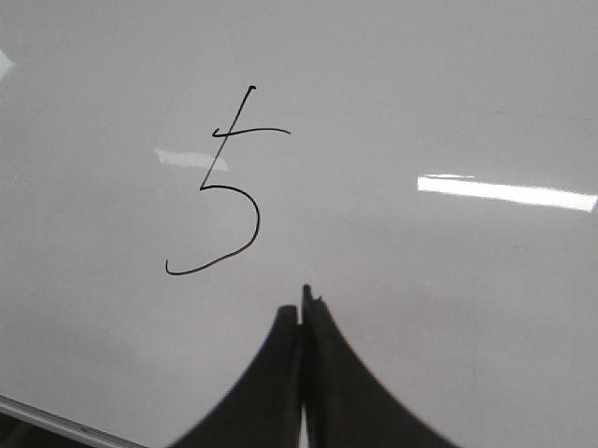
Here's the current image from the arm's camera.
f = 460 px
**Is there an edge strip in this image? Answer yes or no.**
Yes

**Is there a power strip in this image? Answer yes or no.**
No

